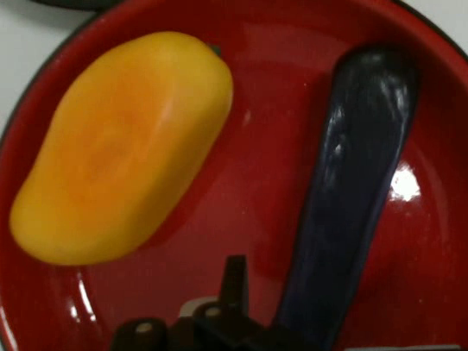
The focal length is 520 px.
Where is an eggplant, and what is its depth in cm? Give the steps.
Pixel: (375, 81)
Edge pixels: (310, 187), (383, 205)
Apparent size = sqrt((383 - 310)**2 + (205 - 187)**2) = 75 px
Real size ~ 3.3 cm
Distance = focal length * real size / apparent size = 520 * 3.3 / 75 = 22.9 cm
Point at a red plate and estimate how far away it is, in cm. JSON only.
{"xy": [461, 197], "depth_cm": 23.7}
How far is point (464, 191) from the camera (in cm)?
23.4
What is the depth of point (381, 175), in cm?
22.4
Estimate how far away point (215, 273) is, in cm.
26.2
